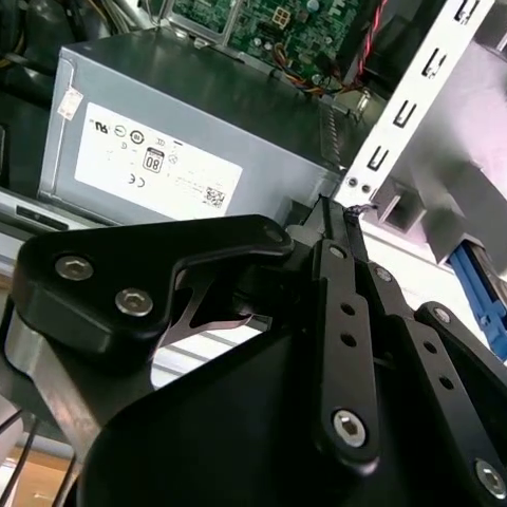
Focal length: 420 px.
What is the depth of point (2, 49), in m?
0.309
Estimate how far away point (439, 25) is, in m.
0.158
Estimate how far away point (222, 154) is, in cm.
20.4
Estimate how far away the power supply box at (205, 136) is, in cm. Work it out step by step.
True size ≈ 14.6 cm
Edges: (50, 112), (342, 157)
Size in the image = sqrt((342 - 50)^2 + (157 - 112)^2) = 295 px
Distance = focal length * true size / size in the image = 420 * 14.6 / 295 = 20.8 cm
